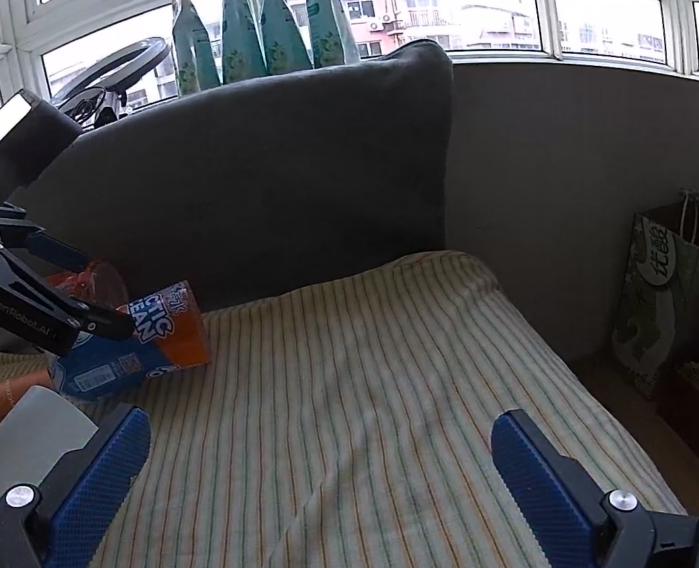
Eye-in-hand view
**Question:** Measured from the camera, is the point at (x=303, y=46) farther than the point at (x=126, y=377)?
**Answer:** yes

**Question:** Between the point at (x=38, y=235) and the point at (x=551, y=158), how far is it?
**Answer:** ~495 mm

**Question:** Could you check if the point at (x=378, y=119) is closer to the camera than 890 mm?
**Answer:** yes

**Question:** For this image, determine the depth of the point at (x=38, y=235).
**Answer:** ~235 mm

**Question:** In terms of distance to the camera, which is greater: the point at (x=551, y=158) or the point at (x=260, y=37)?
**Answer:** the point at (x=260, y=37)

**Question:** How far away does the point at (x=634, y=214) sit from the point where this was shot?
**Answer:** ~466 mm

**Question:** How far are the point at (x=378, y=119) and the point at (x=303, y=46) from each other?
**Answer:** ~229 mm

